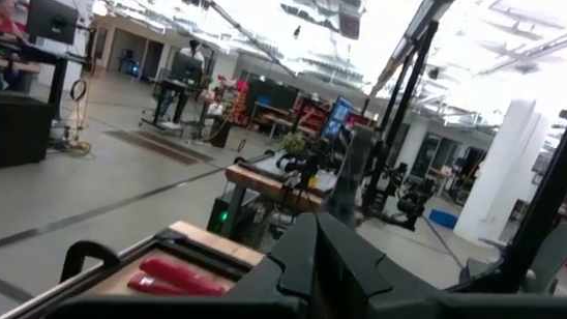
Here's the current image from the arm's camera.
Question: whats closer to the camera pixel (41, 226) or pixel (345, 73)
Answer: pixel (41, 226)

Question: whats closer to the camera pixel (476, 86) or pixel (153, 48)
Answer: pixel (476, 86)

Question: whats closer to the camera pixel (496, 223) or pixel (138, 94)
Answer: pixel (496, 223)

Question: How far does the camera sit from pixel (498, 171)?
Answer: ~4.58 m

